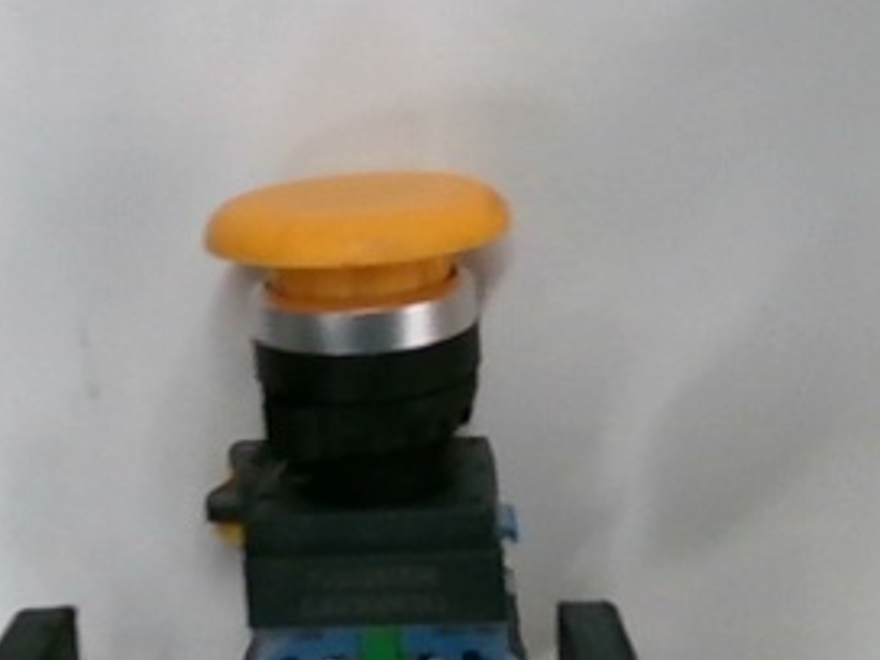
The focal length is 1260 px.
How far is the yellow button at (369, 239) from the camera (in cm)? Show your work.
Physical span ~ 4.2 cm
Edge pixels: (223, 256), (509, 223)
Span in the image = sqrt((509 - 223)**2 + (256 - 223)**2) = 288 px
Distance from the camera = focal length * physical span / span in the image = 1260 * 4.2 / 288 = 18.4 cm
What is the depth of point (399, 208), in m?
0.176
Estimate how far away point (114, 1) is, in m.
0.202
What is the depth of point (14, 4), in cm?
20.3
